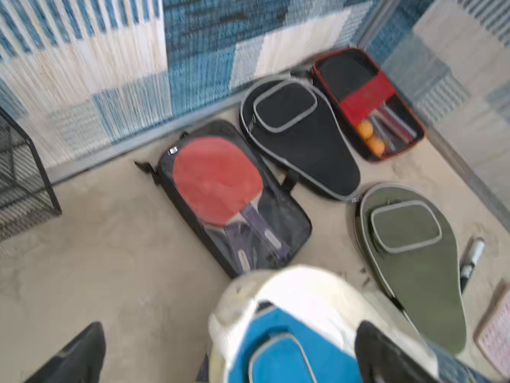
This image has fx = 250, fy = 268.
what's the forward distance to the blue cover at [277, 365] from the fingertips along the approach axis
129 mm
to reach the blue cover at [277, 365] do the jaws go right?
yes
